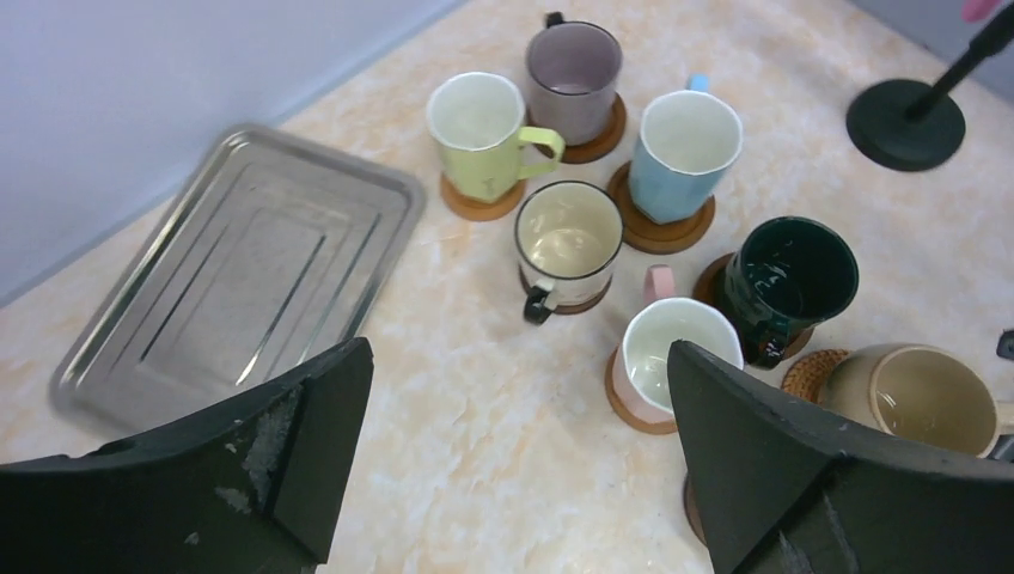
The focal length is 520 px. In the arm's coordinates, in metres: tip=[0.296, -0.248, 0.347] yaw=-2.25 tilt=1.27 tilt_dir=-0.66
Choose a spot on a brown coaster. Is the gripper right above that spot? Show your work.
Brown coaster: at (660, 239)
Where the gripper would land: (540, 457)
Offset right in the image: about 0.122 m
Offset up in the image: about 0.200 m
Image right, in the arm's axes = (cos(yaw), sin(yaw)) = (cos(-2.25), sin(-2.25)) = (-0.628, -0.778)
Image up, in the arm's axes = (-sin(yaw), cos(yaw)) = (0.778, -0.628)
Move = offset right * image right + offset up * image up = 0.122 * (-0.628, -0.778) + 0.200 * (0.778, -0.628) = (0.079, -0.221) m
Goal = tip + move = (0.296, -0.248) + (0.079, -0.221) = (0.375, -0.469) m
Distance to move = sqrt(0.079^2 + (-0.221)^2) = 0.235 m
Lined up (within 0.02 m)? 0.235 >= 0.02, so no
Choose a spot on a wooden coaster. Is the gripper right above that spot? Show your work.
Wooden coaster: at (807, 373)
Where the gripper would land: (540, 457)
Offset right in the image: about 0.238 m
Offset up in the image: about 0.068 m
Image right, in the arm's axes = (cos(yaw), sin(yaw)) = (cos(-2.25), sin(-2.25)) = (-0.628, -0.778)
Image up, in the arm's axes = (-sin(yaw), cos(yaw)) = (0.778, -0.628)
Move = offset right * image right + offset up * image up = 0.238 * (-0.628, -0.778) + 0.068 * (0.778, -0.628) = (-0.097, -0.228) m
Goal = tip + move = (0.296, -0.248) + (-0.097, -0.228) = (0.199, -0.476) m
Distance to move = sqrt((-0.097)^2 + (-0.228)^2) = 0.248 m
Lined up (within 0.02 m)? 0.248 >= 0.02, so no
